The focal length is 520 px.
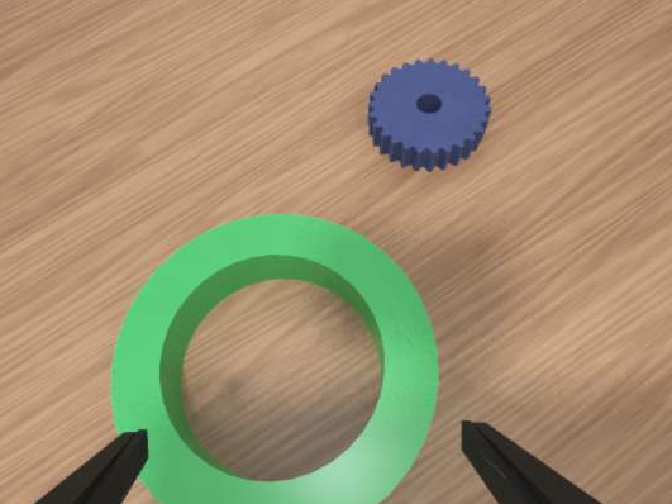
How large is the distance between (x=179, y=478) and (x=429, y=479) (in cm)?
8.3

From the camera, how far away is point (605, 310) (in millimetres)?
200

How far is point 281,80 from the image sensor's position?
253 millimetres

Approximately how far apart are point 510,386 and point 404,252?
0.063m

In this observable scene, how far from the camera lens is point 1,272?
0.214m

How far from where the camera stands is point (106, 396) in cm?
19.1

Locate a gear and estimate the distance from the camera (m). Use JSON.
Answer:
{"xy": [423, 131], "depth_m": 0.221}

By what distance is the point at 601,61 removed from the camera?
25.0cm

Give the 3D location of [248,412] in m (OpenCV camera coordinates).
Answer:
(-0.032, 0.059, 0.187)

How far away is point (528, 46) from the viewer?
0.256m

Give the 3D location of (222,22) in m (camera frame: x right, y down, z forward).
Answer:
(-0.061, -0.123, 0.272)

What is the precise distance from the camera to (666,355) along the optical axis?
19.3cm

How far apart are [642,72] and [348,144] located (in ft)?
0.448

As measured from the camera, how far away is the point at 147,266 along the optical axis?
0.213m
